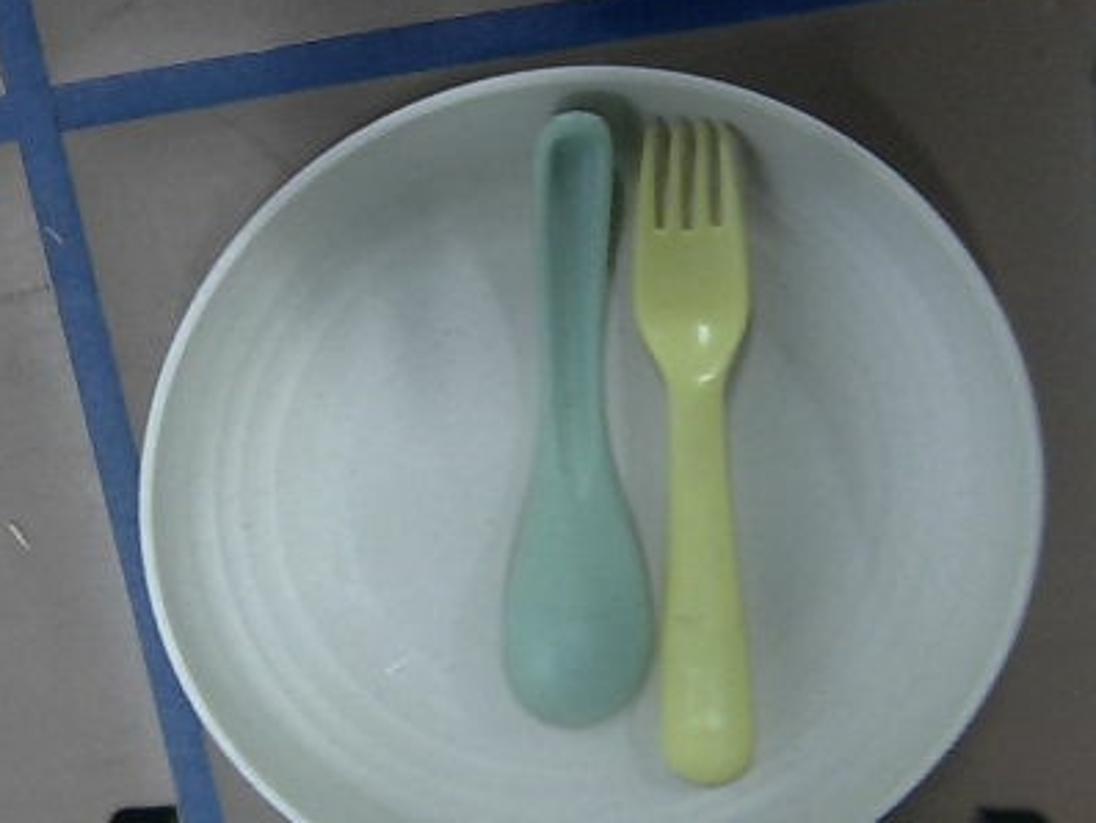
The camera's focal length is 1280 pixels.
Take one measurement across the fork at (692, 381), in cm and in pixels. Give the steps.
True size ~ 15.8 cm
Opposite edges: (691, 122), (696, 779)
Size in the image = sqrt((696 - 691)**2 + (779 - 122)**2) = 657 px
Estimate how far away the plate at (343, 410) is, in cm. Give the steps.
True size ~ 20.2 cm
Opposite edges: (142, 494), (1042, 494)
Size in the image = 1042 - 142 = 900 px
Depth = focal length * true size / size in the image = 1280 * 20.2 / 900 = 28.7 cm
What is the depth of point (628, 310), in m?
0.298
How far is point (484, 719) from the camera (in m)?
0.326
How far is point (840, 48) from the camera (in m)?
0.283
